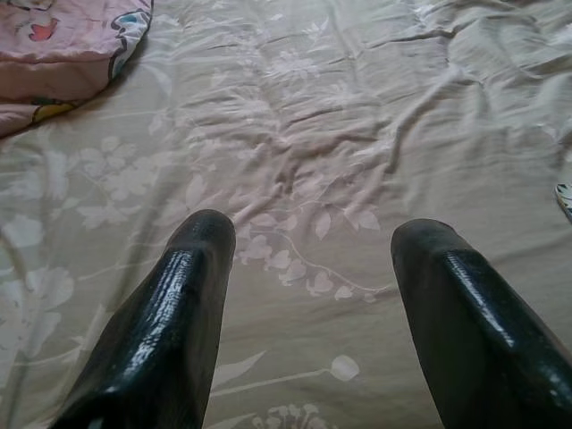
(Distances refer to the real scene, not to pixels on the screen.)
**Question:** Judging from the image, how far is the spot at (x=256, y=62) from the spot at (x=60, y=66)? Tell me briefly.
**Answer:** Around 11.1 inches, point to point.

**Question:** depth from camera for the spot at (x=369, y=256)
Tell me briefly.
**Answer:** About 13.6 inches.

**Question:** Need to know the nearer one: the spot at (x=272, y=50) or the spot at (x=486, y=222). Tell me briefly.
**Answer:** The spot at (x=486, y=222) is nearer.

